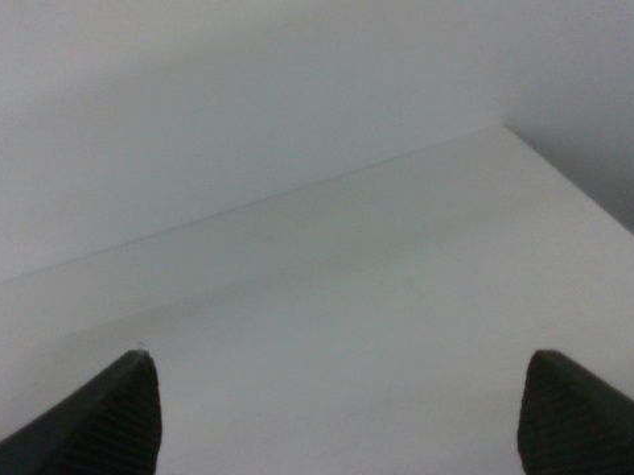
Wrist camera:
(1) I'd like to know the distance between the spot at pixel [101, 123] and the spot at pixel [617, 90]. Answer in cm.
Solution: Around 52.0 centimeters.
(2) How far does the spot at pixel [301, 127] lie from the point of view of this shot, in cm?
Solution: The depth is 60.8 centimeters.
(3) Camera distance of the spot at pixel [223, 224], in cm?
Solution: Somewhere near 60.9 centimeters.
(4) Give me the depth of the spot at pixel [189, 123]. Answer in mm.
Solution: Its depth is about 592 millimeters.
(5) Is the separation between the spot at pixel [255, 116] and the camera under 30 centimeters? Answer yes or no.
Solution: No
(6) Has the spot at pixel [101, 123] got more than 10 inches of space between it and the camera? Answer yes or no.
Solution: Yes
